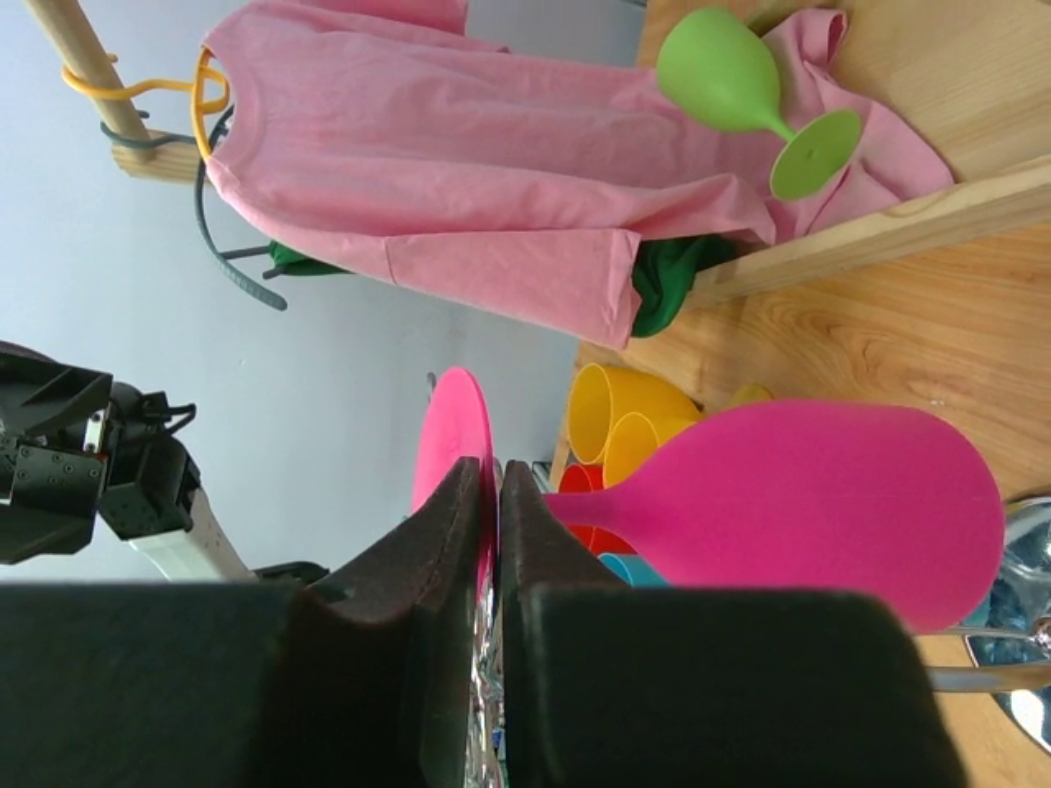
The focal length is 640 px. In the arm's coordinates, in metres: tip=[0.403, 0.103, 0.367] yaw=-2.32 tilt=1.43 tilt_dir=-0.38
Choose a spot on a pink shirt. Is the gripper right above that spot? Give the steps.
Pink shirt: pixel (429, 160)
Going straight down, the gripper lands at: (604, 481)
Gap right in the picture ≈ -0.280 m
Gap up in the picture ≈ 0.298 m
Picture right, in the arm's axes = (cos(yaw), sin(yaw)) = (cos(-2.32), sin(-2.32)) = (-0.681, -0.732)
Picture up, in the arm's axes = (-sin(yaw), cos(yaw)) = (0.732, -0.681)
Move = gap right * picture right + gap up * picture up = -0.280 * (-0.681, -0.732) + 0.298 * (0.732, -0.681) = (0.409, 0.002) m
New position = tip + move = (0.403, 0.103) + (0.409, 0.002) = (0.812, 0.105) m
Length of the move = sqrt(0.409^2 + 0.002^2) = 0.409 m
Lined up (within 0.02 m)? 0.409 >= 0.02, so no
